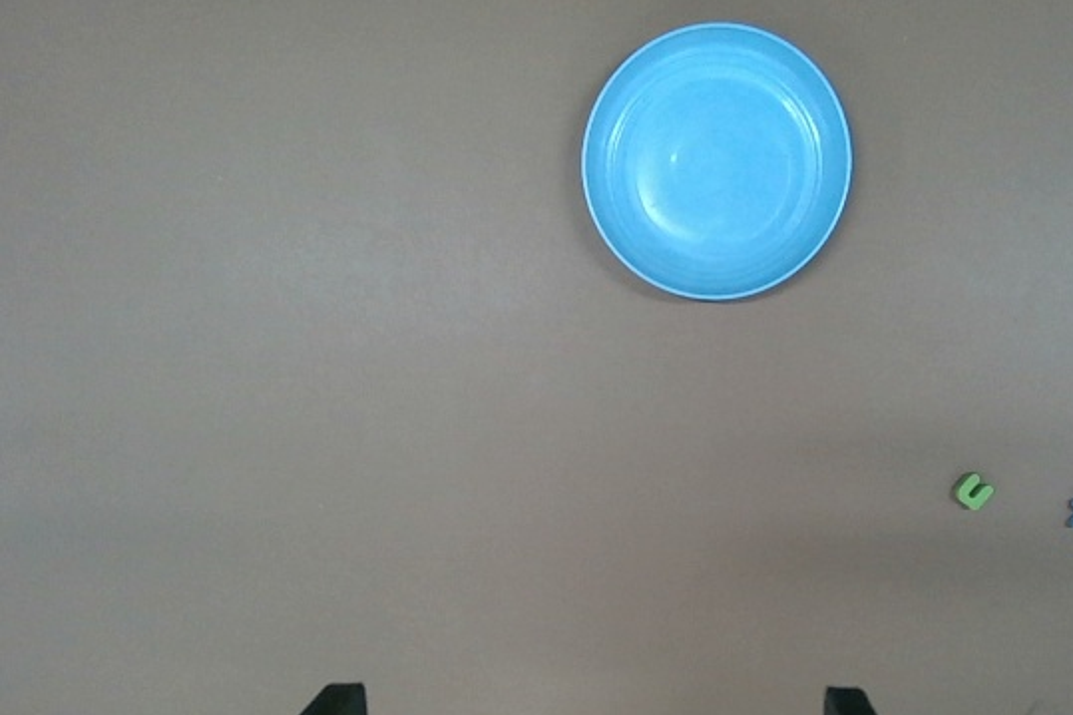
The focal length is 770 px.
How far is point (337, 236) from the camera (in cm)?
60.9
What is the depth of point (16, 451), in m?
0.638
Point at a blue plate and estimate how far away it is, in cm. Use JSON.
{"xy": [719, 152], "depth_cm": 58.8}
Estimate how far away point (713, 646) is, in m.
0.644
